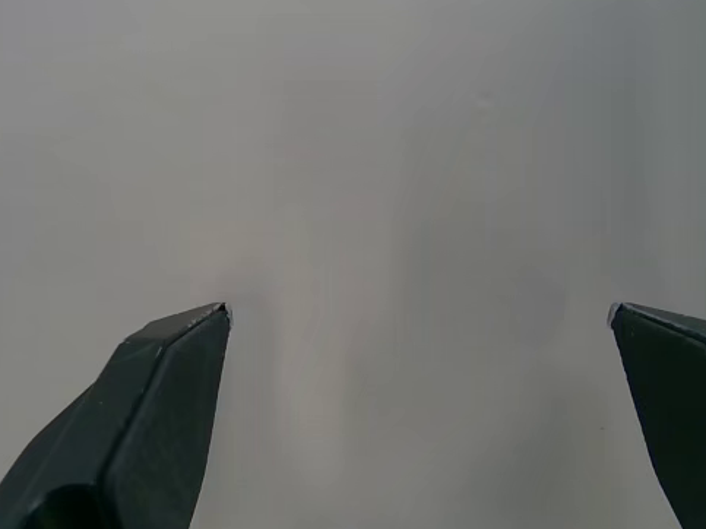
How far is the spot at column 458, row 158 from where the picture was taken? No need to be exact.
Around 12 cm.
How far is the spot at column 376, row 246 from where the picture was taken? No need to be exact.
Around 12 cm.
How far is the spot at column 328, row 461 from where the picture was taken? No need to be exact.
Around 11 cm.
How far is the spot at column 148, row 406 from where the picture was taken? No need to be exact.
Around 7 cm.
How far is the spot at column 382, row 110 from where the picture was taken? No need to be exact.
Around 12 cm.
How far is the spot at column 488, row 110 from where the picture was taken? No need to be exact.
Around 12 cm.
